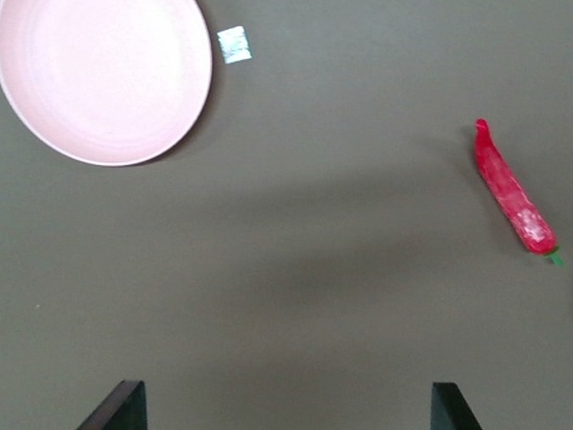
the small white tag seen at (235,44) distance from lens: 46 centimetres
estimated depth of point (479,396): 53 centimetres
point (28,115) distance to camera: 47 centimetres
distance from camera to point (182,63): 46 centimetres
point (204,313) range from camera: 53 centimetres
